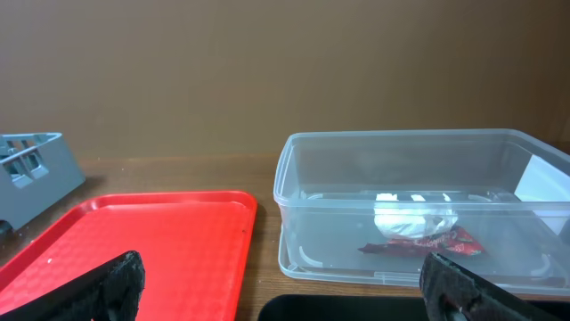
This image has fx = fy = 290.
How far forward, along the gripper's axis, is the red tray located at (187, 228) from the tips of the jaws? Measure in m.

0.269 meters.

You're trying to reach the red tray. Move left or right?

Left.

